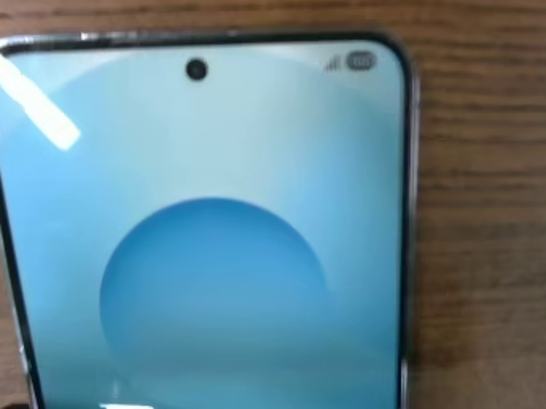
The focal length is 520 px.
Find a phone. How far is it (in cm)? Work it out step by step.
Position in the image: (202, 164)
Edge pixels: (10, 282), (409, 282)
Size in pixels = 409 − 10 = 399 px
Physical size ≈ 7.6 cm
Distance from the camera = focal length × physical size / size in pixels = 520 × 7.6 / 399 = 9.9 cm
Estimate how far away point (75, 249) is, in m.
0.09
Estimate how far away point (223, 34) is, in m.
0.09
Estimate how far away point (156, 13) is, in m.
0.09
